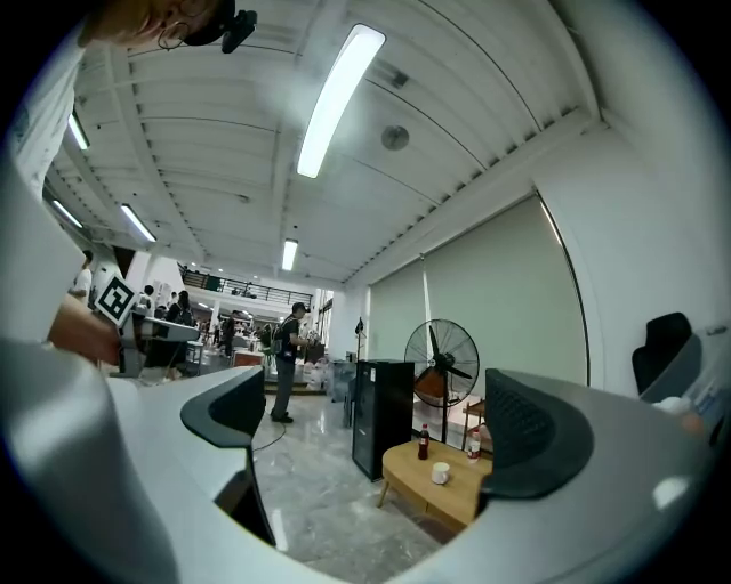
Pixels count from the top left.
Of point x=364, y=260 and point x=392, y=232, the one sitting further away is point x=364, y=260.
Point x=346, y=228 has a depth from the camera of 2.6 meters.
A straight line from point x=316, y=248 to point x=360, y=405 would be 2.7 meters long.
